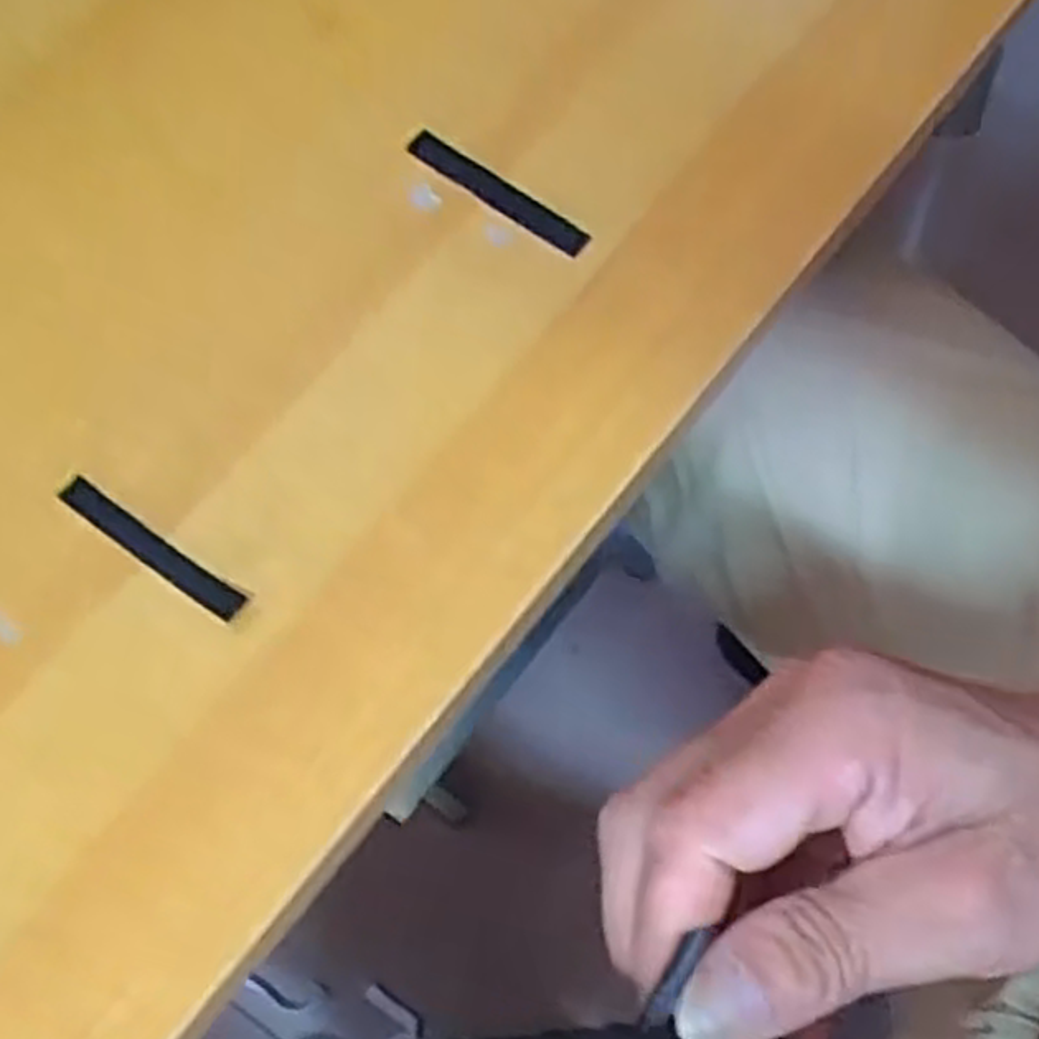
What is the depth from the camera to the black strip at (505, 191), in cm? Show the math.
Edge pixels: (410, 139), (585, 250)
True size across the line of sight: about 6.6 cm
Size in pixels = sqrt((585 - 410)^2 + (250 - 139)^2) = 207 px
Focal length: about 1180 px
Depth = focal length * true size / size in pixels = 1180 * 6.6 / 207 = 37.6 cm
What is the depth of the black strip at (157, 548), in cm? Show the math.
Edge pixels: (63, 486), (240, 613)
True size across the line of sight: about 6.3 cm
Size in pixels = sqrt((240 - 63)^2 + (613 - 486)^2) = 218 px
Depth = focal length * true size / size in pixels = 1180 * 6.3 / 218 = 34.1 cm
